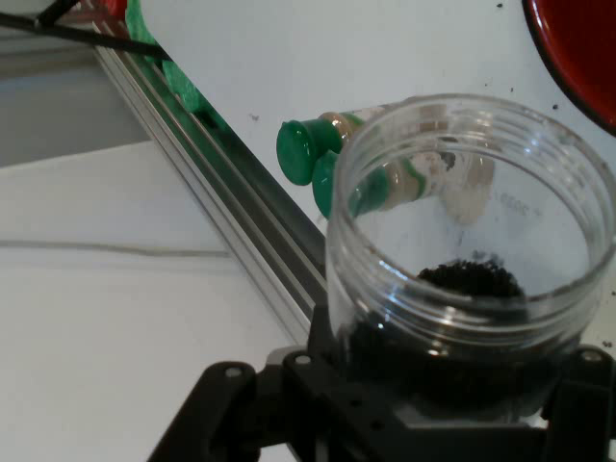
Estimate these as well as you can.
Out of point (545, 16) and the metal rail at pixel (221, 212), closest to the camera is point (545, 16).
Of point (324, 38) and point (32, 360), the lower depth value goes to point (324, 38).
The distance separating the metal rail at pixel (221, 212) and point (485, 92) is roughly 44.2 centimeters.
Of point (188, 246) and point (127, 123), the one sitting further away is point (127, 123).
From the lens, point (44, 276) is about 67.5 centimeters away.
